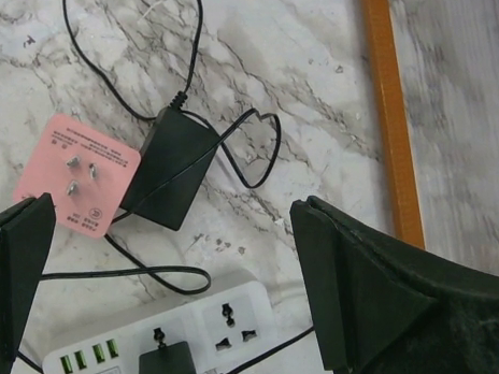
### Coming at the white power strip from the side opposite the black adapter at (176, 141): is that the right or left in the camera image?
left

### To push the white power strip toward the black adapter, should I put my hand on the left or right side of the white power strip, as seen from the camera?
left

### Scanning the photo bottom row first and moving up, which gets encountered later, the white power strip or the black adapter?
the black adapter

